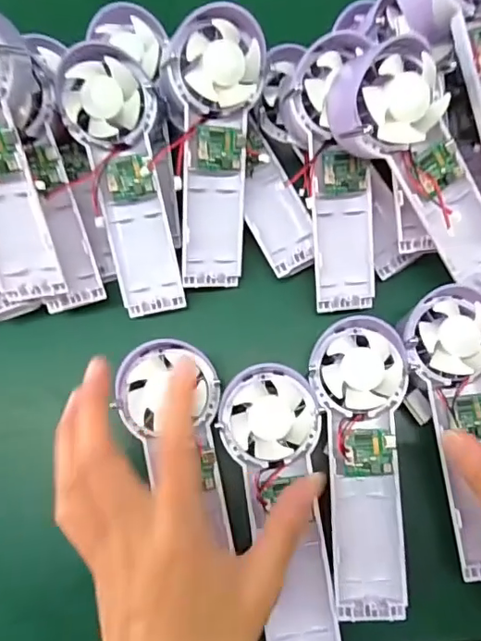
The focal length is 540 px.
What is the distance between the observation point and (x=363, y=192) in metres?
0.36

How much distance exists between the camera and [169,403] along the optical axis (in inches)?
10.54

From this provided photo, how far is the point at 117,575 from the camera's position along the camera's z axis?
0.883 ft

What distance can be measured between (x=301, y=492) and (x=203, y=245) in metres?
0.18

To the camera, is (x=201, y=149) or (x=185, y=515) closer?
(x=185, y=515)

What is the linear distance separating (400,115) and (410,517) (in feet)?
0.87

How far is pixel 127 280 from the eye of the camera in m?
0.38

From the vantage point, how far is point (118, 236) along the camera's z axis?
0.38 meters

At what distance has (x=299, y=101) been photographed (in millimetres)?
339

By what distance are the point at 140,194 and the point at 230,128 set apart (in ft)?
0.25

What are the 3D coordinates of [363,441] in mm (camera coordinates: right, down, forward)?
(77, 76, 335)

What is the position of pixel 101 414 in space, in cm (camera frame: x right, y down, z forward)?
(-7.2, 4.9, 28.4)

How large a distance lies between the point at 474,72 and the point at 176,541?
12.12 inches

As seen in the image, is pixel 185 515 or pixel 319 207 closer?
pixel 185 515

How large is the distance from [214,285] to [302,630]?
0.729 ft

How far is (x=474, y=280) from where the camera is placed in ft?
1.17

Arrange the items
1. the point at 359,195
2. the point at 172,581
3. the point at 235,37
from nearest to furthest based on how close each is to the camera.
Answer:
1. the point at 172,581
2. the point at 235,37
3. the point at 359,195

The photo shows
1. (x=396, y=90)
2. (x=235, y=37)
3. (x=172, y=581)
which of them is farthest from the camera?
(x=235, y=37)

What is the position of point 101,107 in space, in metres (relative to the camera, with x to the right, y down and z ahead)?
(-0.088, -0.135, 0.340)

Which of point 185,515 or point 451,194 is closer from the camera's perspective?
point 185,515

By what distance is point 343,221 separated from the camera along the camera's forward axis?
0.37 metres

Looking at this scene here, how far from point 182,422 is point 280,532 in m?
0.08

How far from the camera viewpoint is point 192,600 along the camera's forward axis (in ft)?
0.84
